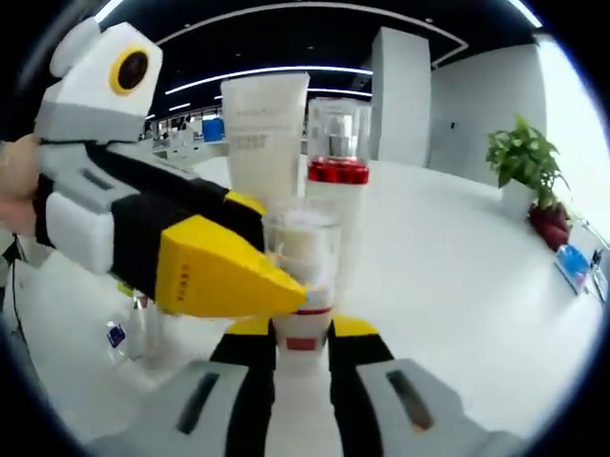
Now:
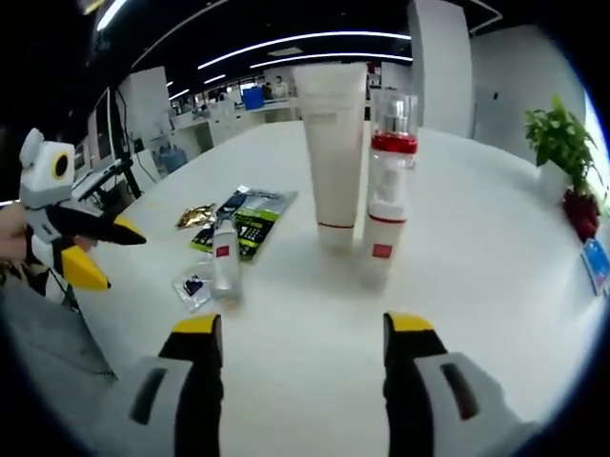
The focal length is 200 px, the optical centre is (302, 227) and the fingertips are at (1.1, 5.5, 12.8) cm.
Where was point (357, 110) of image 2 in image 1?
[294, 131]
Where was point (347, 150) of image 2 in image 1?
[279, 183]
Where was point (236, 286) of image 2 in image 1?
[152, 346]
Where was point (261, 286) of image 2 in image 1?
[190, 337]
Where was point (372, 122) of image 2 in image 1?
[310, 149]
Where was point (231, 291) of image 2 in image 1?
[147, 354]
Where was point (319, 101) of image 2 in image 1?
[252, 120]
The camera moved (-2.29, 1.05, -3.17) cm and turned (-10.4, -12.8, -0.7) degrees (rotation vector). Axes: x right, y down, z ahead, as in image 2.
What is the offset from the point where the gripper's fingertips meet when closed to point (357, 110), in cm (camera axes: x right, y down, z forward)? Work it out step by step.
In image 1: (294, 131)
Lens distortion: too large to triangulate
Estimated depth: about 13.4 cm
Right of the camera: about 4.3 cm
Down from the camera: about -9.2 cm
Offset = (right, down, depth) - fingertips = (4.3, -9.2, 13.4) - (1.1, 5.5, 12.8) = (3.2, -14.7, 0.6) cm
Would the fingertips close on that exact spot? no
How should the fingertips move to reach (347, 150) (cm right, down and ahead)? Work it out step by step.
In image 1: (279, 183)
Lens distortion: too large to triangulate
Estimated depth: about 15.4 cm
Right of the camera: about 3.7 cm
Down from the camera: about -6.3 cm
Offset = (right, down, depth) - fingertips = (3.7, -6.3, 15.4) - (1.1, 5.5, 12.8) = (2.6, -11.8, 2.6) cm
Would the fingertips close on that exact spot? no
